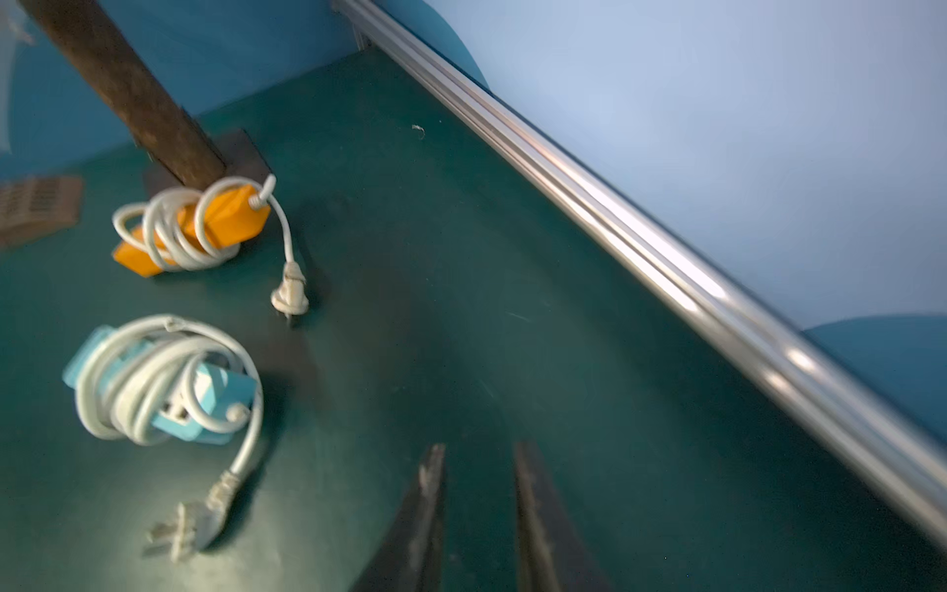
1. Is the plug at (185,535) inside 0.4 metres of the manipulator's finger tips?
yep
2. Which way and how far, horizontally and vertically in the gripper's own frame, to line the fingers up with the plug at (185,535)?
0.211 metres left and 0.176 metres down
